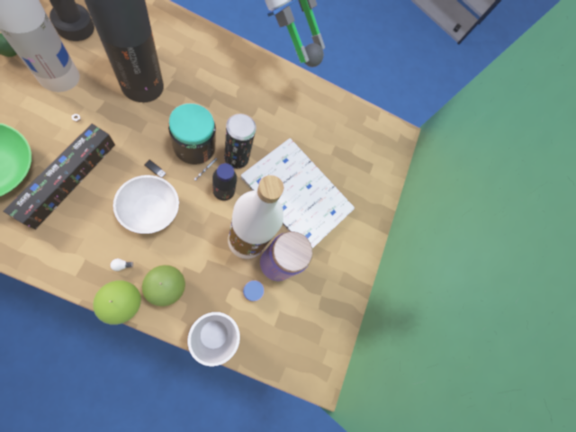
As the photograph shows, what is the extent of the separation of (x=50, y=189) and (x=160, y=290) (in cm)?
26.4

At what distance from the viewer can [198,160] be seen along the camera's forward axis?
66.3 cm

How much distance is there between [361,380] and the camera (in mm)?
566

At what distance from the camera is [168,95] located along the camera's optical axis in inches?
28.13

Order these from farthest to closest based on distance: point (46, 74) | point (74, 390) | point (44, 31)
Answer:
point (74, 390) → point (46, 74) → point (44, 31)

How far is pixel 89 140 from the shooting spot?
0.61 m

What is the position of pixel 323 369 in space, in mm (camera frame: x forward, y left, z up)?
(626, -68, -294)

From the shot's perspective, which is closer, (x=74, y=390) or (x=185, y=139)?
(x=185, y=139)

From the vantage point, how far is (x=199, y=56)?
75.9cm

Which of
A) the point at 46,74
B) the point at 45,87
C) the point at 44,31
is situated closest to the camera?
the point at 44,31

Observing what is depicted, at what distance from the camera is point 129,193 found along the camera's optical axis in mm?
620

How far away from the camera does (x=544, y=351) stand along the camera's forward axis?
292 millimetres

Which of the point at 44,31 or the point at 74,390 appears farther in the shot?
the point at 74,390

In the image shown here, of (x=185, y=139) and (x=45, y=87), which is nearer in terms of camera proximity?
(x=185, y=139)

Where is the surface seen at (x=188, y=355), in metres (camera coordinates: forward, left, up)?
(1.175, 0.357, -0.499)

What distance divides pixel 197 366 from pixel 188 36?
1046 mm

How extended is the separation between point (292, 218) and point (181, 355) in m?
0.80

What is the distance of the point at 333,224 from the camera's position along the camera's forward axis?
0.70 meters

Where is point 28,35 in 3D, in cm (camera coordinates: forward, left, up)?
(53.4, 42.4, 29.4)

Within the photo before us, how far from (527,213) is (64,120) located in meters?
0.80

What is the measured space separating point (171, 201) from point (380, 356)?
47.2 cm

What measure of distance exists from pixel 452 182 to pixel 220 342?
50.2 centimetres

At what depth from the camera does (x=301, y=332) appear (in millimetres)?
636
